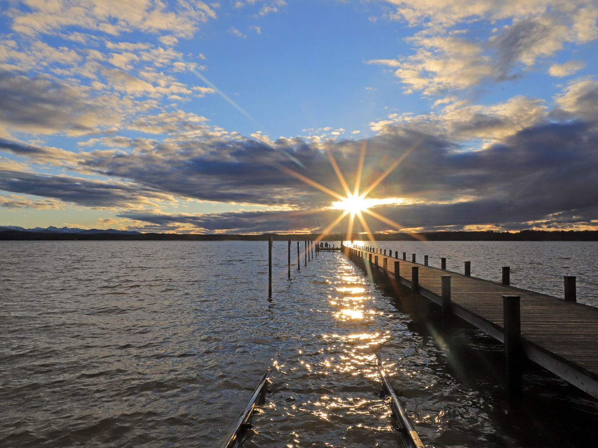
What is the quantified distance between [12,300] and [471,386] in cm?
2270

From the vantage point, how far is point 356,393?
7014 mm

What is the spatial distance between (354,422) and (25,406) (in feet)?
20.4

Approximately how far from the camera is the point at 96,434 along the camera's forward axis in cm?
589

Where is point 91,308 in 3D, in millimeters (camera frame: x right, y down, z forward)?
(-9794, 4013, 17369)

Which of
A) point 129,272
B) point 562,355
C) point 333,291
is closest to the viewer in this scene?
point 562,355

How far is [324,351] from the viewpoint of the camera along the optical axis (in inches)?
384

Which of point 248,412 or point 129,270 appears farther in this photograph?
point 129,270

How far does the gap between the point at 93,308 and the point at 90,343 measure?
22.9 feet

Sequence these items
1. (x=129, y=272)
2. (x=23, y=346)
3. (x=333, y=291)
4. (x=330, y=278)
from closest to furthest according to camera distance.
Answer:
(x=23, y=346)
(x=333, y=291)
(x=330, y=278)
(x=129, y=272)

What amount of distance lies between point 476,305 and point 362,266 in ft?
94.4

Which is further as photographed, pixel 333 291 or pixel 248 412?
pixel 333 291

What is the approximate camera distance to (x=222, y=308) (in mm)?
16721

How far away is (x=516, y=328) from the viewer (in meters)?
6.44

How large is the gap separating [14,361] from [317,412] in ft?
28.3

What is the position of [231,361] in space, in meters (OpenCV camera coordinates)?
(-1.69, 3.48, 9.17)

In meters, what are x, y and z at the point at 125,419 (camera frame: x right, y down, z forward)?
(-3.00, 3.40, 6.35)

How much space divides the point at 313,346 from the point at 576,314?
21.4 ft

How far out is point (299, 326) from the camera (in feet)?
42.4

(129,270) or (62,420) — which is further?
(129,270)

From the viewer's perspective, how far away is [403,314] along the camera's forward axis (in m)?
15.7

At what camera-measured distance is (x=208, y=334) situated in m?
12.0

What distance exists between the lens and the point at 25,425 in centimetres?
629
